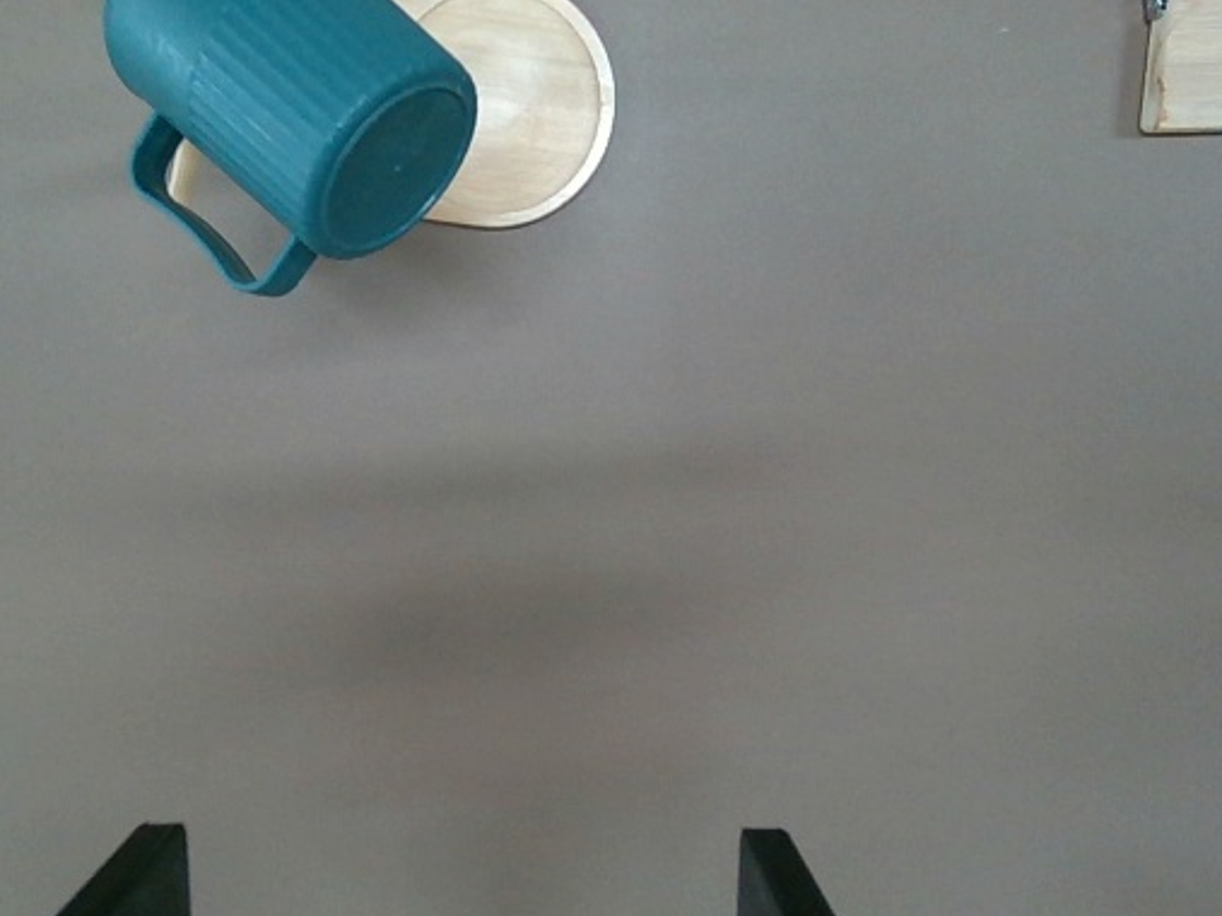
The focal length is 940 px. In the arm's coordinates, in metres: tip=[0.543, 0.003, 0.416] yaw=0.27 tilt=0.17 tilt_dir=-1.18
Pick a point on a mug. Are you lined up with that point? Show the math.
Mug: pixel (266, 54)
Spot straight below the gripper: (494, 416)
Gap right in the picture ≈ -0.057 m
Gap up in the picture ≈ 0.157 m
Picture right, in the arm's axes = (cos(yaw), sin(yaw)) = (cos(0.27), sin(0.27)) = (0.964, 0.267)
Picture up, in the arm's axes = (-sin(yaw), cos(yaw)) = (-0.267, 0.964)
Move = gap right × picture right + gap up × picture up = -0.057 × (0.964, 0.267) + 0.157 × (-0.267, 0.964) = (-0.097, 0.136) m
Goal = tip + move = (0.543, 0.003) + (-0.097, 0.136) = (0.446, 0.139) m
Length of the move = √((-0.097)² + 0.136²) = 0.167 m
Lined up (within 0.02 m)? 0.167 ≥ 0.02, so no
